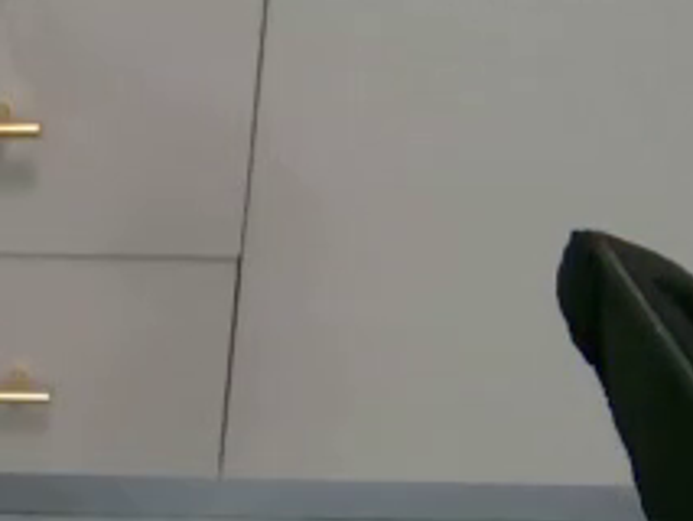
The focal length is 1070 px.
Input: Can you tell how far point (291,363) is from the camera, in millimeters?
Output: 862 millimeters.
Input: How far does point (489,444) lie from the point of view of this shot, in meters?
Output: 0.961 meters.
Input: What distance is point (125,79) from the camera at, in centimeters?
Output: 68.4 centimeters.
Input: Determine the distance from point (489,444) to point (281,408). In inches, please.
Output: 7.4 inches.
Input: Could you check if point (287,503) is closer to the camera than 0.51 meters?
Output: Nope.
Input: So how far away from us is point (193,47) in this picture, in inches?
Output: 26.8 inches.
